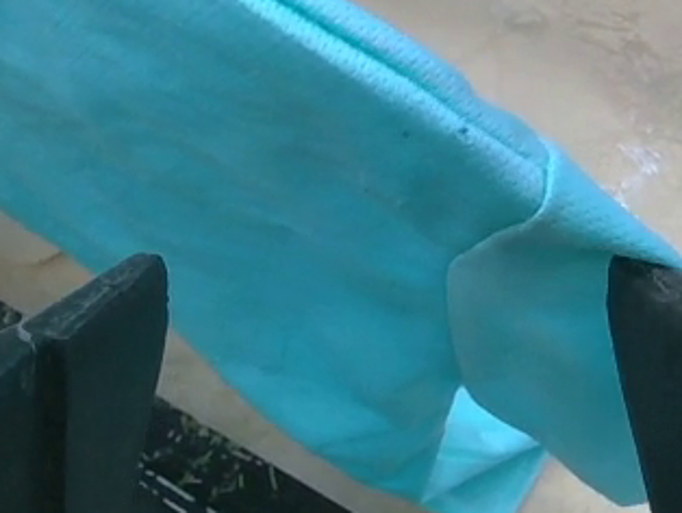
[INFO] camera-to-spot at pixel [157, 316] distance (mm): 148
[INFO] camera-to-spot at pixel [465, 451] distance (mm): 476
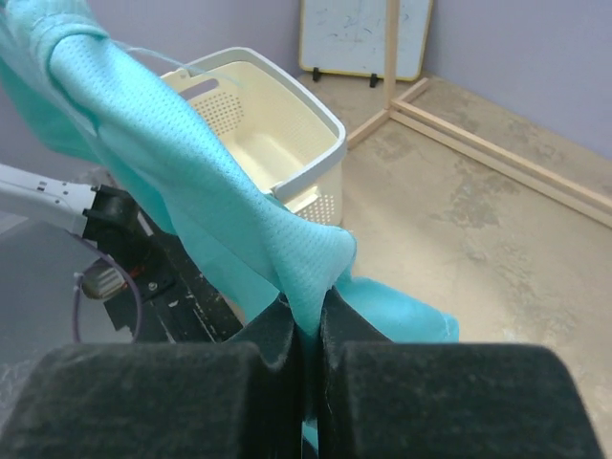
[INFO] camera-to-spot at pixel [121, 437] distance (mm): 29
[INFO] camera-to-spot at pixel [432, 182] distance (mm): 705
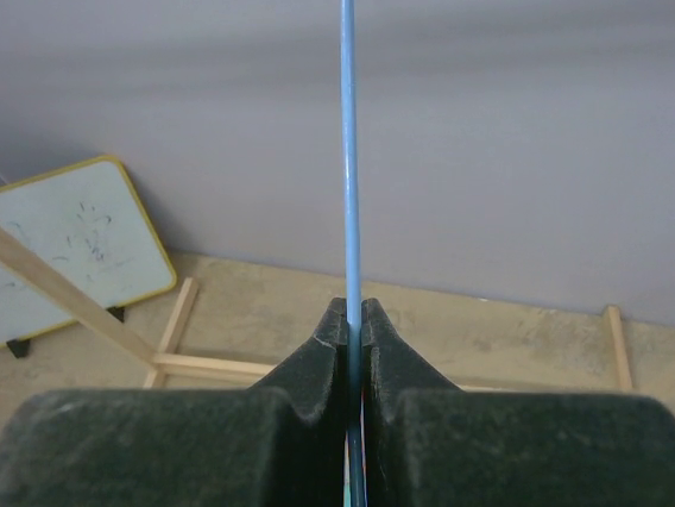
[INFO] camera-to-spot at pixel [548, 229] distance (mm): 508
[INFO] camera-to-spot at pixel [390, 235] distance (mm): 599
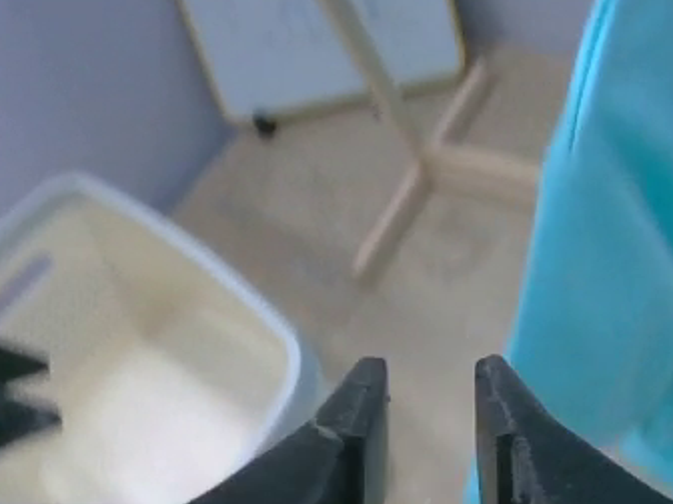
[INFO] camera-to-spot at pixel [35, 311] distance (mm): 764
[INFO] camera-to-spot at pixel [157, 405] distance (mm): 787
